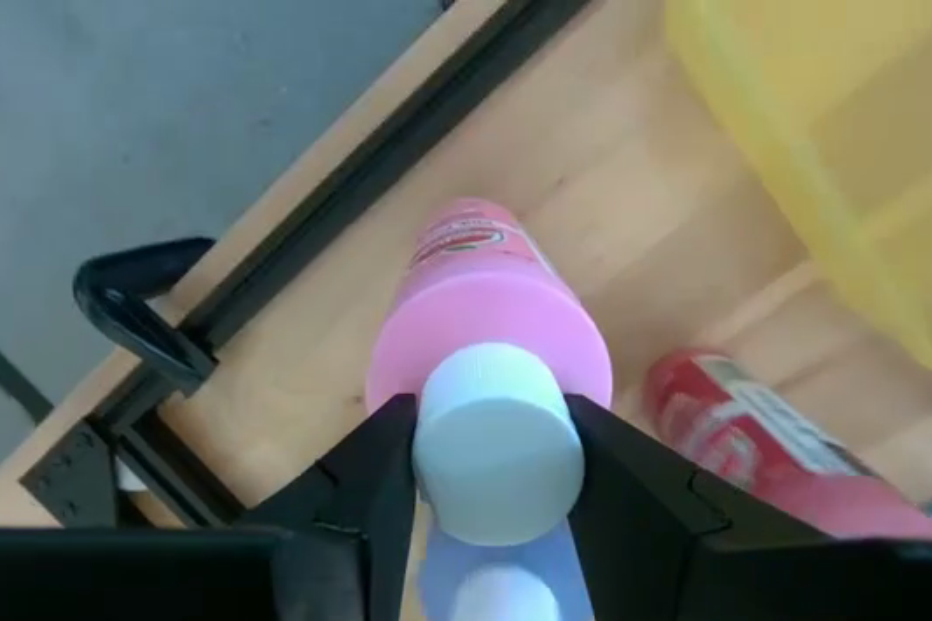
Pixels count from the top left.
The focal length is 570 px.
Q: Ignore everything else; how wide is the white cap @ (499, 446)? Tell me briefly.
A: The breadth of the white cap @ (499, 446) is about 2.5 centimeters.
